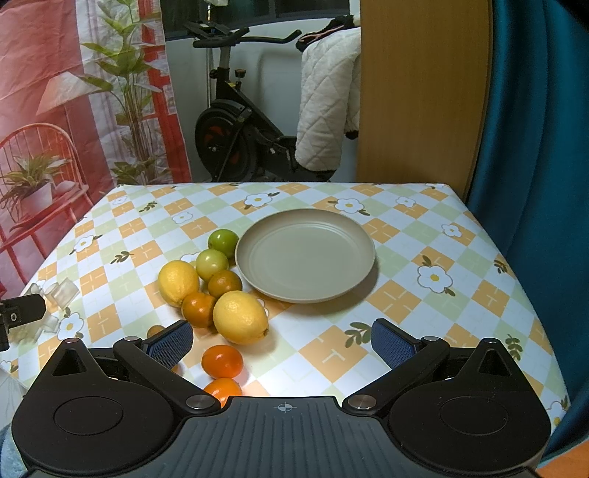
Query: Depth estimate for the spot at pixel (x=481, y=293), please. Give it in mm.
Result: roughly 326 mm
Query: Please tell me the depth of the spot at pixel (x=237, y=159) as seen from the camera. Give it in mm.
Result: roughly 1376 mm
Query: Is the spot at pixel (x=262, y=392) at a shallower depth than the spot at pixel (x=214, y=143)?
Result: yes
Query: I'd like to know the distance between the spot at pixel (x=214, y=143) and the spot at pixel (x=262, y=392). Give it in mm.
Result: roughly 1410 mm
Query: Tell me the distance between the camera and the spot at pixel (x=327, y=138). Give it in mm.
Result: roughly 833 mm
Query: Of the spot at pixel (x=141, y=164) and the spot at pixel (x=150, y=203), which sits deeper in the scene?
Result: the spot at pixel (x=141, y=164)
